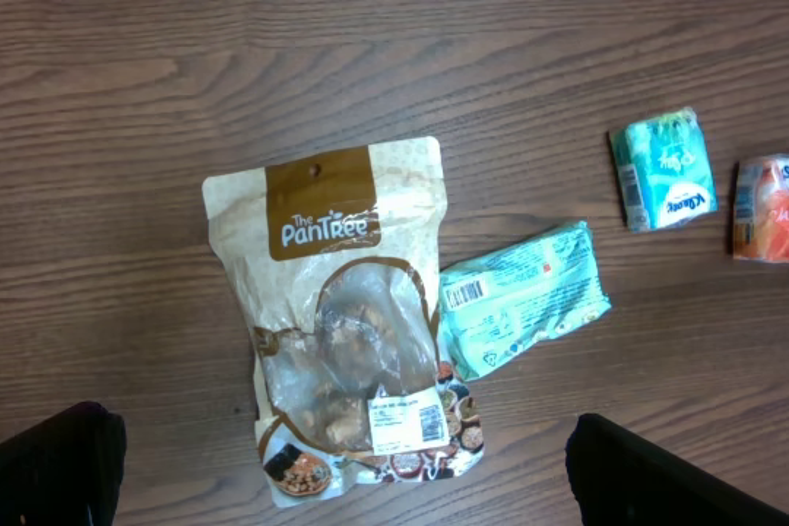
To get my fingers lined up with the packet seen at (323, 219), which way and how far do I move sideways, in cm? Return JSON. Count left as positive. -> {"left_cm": 1.2}
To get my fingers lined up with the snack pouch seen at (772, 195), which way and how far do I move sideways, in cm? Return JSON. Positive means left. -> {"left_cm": -30.3}
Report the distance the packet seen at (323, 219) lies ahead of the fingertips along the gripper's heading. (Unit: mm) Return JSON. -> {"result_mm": 202}
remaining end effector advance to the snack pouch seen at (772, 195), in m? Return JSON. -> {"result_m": 0.250}
